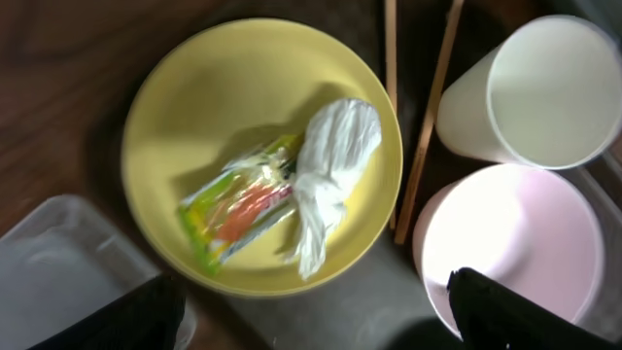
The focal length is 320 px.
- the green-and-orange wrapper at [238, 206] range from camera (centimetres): 20.9
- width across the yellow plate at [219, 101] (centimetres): 18.8
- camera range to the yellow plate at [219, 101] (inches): 8.8
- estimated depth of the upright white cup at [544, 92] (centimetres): 18.7
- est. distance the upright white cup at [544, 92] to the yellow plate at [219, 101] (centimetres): 20.9
